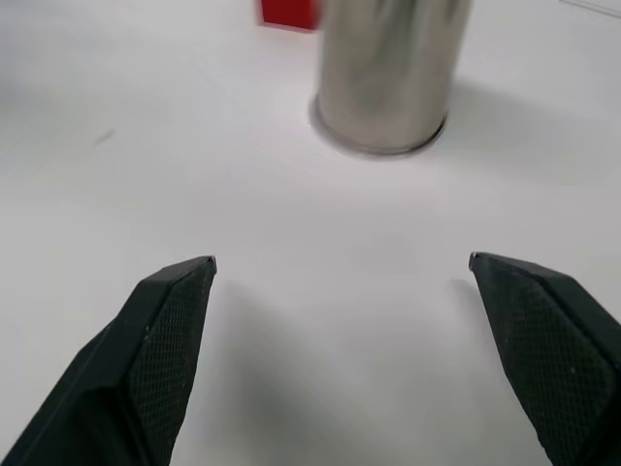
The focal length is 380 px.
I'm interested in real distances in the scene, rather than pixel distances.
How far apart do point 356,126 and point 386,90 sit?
22 mm

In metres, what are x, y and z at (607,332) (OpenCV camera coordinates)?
(0.049, 0.016, 0.062)

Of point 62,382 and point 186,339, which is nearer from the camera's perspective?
point 62,382

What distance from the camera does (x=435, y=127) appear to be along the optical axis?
16.8cm

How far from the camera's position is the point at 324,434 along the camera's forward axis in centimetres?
10.4

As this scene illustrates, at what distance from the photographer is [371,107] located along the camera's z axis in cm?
15.3

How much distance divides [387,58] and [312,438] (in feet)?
0.41

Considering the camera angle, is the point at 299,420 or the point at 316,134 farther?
the point at 316,134

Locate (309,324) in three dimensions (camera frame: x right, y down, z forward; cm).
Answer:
(0.1, 2.9, 12.0)

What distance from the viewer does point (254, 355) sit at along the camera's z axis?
0.11 metres

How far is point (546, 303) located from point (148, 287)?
0.249ft

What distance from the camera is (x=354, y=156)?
169 mm

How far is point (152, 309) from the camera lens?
6.8cm

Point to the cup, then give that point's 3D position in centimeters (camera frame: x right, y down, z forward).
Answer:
(388, 67), at (3.0, -5.9, 13.7)

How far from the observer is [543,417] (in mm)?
70

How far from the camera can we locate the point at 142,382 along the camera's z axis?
0.06 meters

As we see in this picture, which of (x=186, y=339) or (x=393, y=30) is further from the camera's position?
(x=393, y=30)

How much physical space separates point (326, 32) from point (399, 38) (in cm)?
3.0
